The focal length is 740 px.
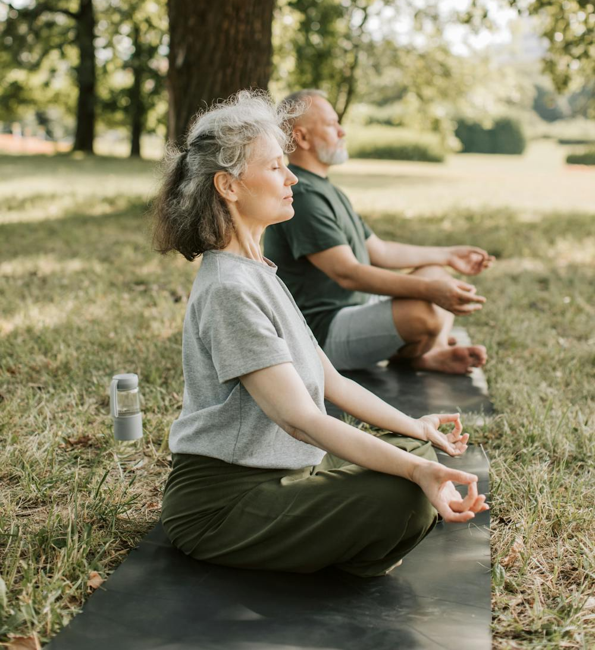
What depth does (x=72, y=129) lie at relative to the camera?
57781mm

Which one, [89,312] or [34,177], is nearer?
[89,312]

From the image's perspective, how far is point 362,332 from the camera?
12.7 feet

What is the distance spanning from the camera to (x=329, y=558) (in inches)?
81.9

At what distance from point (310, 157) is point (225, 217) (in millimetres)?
1881

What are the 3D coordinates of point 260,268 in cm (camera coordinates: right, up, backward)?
(-11, 16, -213)

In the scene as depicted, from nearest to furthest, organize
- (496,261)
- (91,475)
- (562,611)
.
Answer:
(562,611) → (91,475) → (496,261)

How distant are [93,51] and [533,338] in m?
19.4

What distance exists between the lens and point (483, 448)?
3166 millimetres

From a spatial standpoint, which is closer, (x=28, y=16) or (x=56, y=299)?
(x=56, y=299)

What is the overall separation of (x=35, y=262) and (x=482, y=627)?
5.68 meters

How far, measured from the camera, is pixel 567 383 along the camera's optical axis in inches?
157

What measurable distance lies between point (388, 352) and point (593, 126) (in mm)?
47573

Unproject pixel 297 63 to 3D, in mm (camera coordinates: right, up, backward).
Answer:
(8, 6776, -19109)

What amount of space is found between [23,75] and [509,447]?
3112cm

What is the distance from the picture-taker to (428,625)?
76.8 inches

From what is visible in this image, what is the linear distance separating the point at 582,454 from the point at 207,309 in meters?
1.81

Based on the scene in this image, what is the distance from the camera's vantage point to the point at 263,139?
212cm

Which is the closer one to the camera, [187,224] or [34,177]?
[187,224]

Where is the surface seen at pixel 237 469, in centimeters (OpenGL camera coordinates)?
(-18, -43, -218)

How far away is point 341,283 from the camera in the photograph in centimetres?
374

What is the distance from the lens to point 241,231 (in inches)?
84.6

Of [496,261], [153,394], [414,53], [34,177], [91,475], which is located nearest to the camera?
[91,475]
